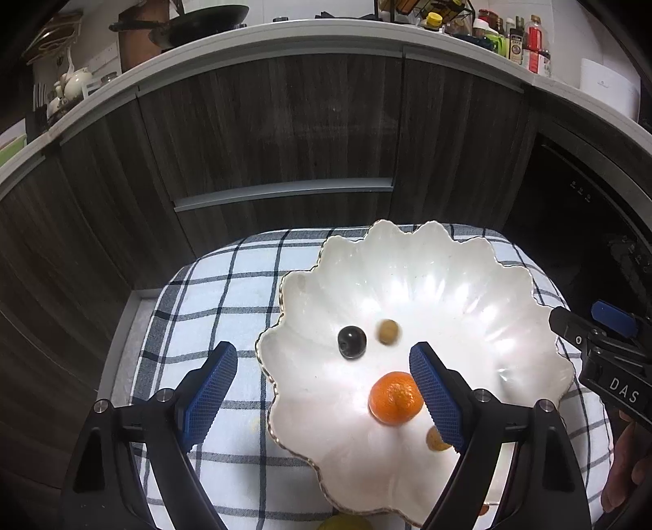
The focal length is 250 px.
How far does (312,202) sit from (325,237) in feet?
0.964

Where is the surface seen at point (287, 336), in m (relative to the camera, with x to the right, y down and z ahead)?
(-0.029, 0.048, 0.198)

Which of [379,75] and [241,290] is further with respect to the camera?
[379,75]

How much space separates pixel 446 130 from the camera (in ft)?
1.540

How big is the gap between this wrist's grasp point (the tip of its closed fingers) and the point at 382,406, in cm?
8.6

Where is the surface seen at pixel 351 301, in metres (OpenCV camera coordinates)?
(0.030, 0.024, 0.256)

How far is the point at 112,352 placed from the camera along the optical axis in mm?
643

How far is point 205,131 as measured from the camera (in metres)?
0.445

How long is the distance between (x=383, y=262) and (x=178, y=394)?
0.769 ft

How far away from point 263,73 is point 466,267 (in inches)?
19.69

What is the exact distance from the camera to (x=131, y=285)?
31.10 inches

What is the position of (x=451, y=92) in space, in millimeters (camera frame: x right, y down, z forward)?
(290, -417, 393)

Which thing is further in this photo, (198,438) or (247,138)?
(247,138)

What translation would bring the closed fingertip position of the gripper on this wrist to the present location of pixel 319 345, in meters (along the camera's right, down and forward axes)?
(-0.003, 0.027, 0.094)

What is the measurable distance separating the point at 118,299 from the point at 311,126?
89.5 centimetres

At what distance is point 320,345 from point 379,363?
5.9 centimetres

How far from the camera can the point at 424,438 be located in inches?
6.66

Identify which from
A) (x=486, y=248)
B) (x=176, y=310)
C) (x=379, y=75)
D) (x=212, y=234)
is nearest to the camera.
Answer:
(x=486, y=248)

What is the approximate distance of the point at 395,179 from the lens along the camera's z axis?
1.880ft

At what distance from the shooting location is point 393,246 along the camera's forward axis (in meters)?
0.264

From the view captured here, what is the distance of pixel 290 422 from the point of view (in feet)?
0.485

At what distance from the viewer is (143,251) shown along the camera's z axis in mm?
675

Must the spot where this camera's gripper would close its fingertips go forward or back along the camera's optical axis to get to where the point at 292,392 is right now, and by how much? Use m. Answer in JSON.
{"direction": "forward", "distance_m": 0.042}

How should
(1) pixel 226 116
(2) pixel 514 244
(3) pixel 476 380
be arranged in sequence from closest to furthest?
1. (3) pixel 476 380
2. (2) pixel 514 244
3. (1) pixel 226 116

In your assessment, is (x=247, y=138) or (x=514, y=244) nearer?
(x=514, y=244)

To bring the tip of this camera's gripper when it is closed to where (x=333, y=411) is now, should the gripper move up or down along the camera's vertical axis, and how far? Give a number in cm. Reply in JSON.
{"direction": "down", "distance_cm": 7.7}

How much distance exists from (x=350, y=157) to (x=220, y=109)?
315 mm
